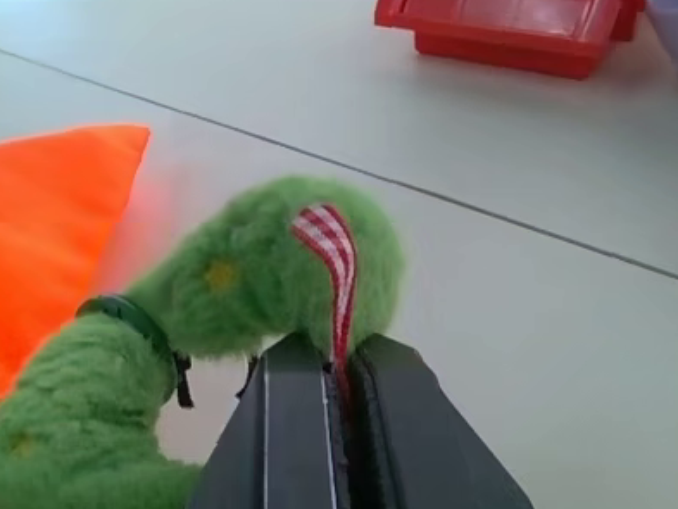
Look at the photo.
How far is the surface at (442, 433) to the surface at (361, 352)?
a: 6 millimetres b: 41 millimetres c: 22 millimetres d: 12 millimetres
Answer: c: 22 millimetres
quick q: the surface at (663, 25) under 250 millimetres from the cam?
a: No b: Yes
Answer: a: No
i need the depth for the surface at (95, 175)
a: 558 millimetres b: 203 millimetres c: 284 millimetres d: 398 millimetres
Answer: c: 284 millimetres
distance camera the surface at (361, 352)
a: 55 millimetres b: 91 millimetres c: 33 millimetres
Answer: b: 91 millimetres
